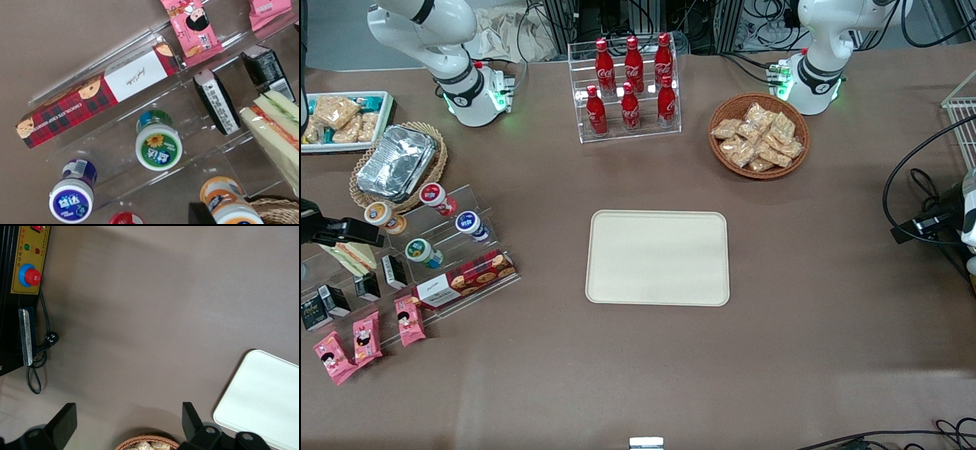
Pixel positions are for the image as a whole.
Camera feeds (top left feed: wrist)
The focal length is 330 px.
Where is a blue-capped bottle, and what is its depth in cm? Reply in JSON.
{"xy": [71, 199], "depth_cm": 40.7}
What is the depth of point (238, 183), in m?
0.411
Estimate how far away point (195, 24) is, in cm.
45.2
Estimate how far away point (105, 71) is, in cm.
44.9
